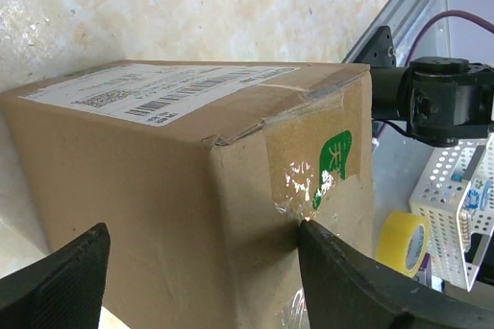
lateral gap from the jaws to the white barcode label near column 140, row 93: 2.9 cm to the left
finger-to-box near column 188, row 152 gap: 3.9 cm
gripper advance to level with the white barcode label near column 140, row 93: 6.5 cm
